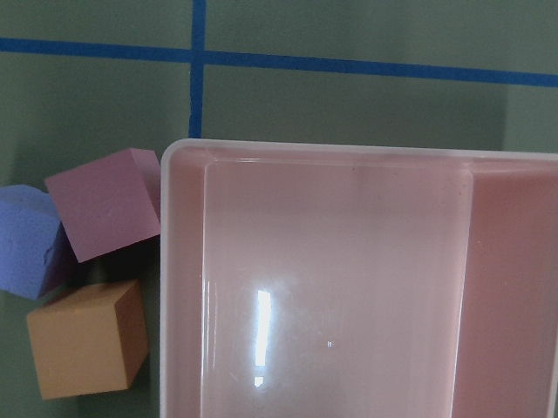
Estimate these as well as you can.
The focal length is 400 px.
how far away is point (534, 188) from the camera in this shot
27.0 cm.
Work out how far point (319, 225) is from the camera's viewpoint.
32.7 cm.
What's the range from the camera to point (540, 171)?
26.1 cm.
